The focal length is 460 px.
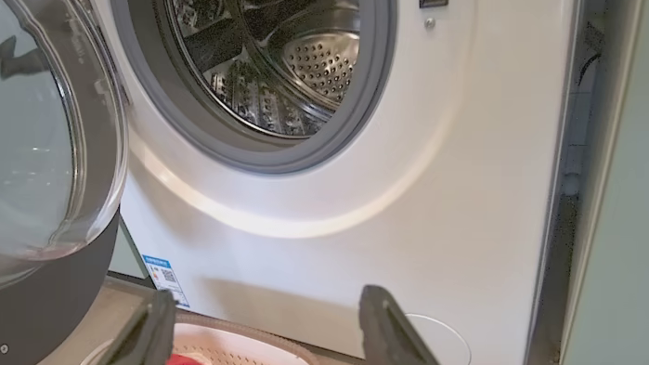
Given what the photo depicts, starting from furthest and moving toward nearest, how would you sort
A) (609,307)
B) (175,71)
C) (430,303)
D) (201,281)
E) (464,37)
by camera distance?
(201,281), (175,71), (430,303), (609,307), (464,37)

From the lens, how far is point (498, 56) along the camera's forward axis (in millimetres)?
373

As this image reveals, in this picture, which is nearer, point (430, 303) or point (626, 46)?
point (626, 46)

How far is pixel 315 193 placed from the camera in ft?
1.752

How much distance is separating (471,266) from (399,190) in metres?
0.106

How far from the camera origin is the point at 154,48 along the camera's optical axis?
561mm

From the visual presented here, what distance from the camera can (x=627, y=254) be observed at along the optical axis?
41.4 cm

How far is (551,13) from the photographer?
346 mm

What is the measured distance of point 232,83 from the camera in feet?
2.126

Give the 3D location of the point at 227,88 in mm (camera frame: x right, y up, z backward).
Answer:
(-136, 130, -641)

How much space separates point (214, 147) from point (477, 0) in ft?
1.096

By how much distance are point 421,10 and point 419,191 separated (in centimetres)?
16.2

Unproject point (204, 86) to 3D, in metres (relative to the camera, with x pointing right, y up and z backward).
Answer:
(-0.162, 0.128, -0.615)

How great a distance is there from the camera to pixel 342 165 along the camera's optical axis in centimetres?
50.2

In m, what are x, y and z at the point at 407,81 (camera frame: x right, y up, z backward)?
(0.072, 0.088, -0.429)

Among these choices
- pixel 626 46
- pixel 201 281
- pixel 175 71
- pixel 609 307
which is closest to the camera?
pixel 626 46

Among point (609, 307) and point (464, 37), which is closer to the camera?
point (464, 37)

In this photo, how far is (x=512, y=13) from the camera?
35.5cm

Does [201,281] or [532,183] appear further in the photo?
[201,281]

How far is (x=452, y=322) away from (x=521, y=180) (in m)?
0.200

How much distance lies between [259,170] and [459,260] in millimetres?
248

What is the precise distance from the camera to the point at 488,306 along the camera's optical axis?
0.496m

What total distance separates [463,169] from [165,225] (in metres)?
0.448
